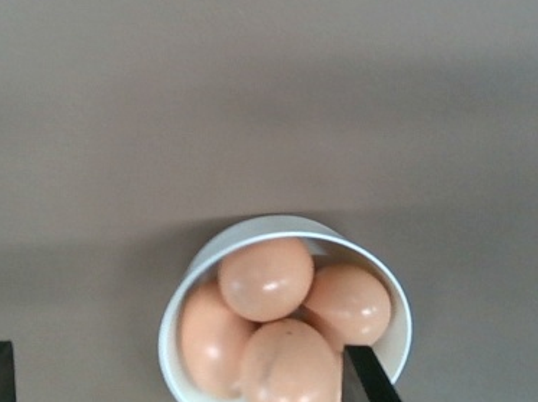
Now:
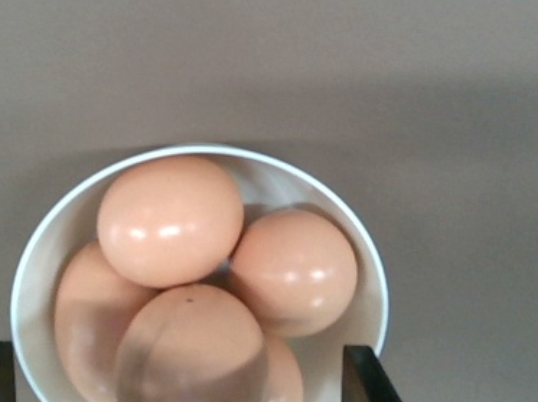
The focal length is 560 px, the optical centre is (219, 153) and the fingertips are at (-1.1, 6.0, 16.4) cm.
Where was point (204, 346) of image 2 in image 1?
[302, 363]
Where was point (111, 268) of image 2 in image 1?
[228, 308]
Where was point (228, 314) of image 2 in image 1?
[313, 341]
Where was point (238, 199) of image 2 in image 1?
[310, 259]
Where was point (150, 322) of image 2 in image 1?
[267, 348]
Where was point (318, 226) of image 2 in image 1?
[364, 278]
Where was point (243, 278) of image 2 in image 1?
[316, 314]
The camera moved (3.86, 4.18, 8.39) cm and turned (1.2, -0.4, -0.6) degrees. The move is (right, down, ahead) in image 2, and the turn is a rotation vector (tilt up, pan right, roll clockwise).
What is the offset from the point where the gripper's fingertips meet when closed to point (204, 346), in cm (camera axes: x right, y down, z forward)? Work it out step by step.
In image 1: (302, 363)
Lens distortion: small
Corrected for the turn = (302, 363) rotated by (-1.2, 0.4, 0.6) degrees = (304, 378)
Parallax in x = 304 - 204 = 100 px
Pixels from centre = 304 - 219 = 85 px
Depth = (focal length * move right - pixels from centre * move ahead) / parallax = (560 * 3.86 - 85 * 8.39) / 100 = (2161.6 - 713.15) / 100 = 1448.45 / 100 = 14.5 cm
Right of the camera = (x - centre x) * depth / focal length = (204 - 219) * 14.5 / 560 = -0.4 cm
Down from the camera = (y - centre y) * depth / focal length = (346 - 153) * 14.5 / 560 = 5.0 cm
Offset = (right, down, depth) - fingertips = (-0.4, 5.0, 14.5) - (-1.1, 6.0, 16.4) = (0.7, -1.0, -1.9) cm
Between the fingers? maybe
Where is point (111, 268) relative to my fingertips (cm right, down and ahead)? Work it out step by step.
In image 1: (228, 308)
Lens distortion: small
Corrected for the turn = (228, 308) rotated by (-1.2, 0.4, 0.6) degrees = (230, 321)
Parallax in x = 230 - 111 = 119 px
Pixels from centre = 230 - 219 = 11 px
Depth = (focal length * move right - pixels from centre * move ahead) / parallax = (560 * 3.86 - 11 * 8.39) / 119 = (2161.6 - 92.29) / 119 = 2069.31 / 119 = 17.4 cm
Right of the camera = (x - centre x) * depth / focal length = (111 - 219) * 17.4 / 560 = -3.4 cm
Down from the camera = (y - centre y) * depth / focal length = (268 - 153) * 17.4 / 560 = 3.6 cm
Offset = (right, down, depth) - fingertips = (-3.4, 3.6, 17.4) - (-1.1, 6.0, 16.4) = (-2.3, -2.4, 1.0) cm
Between the fingers? no
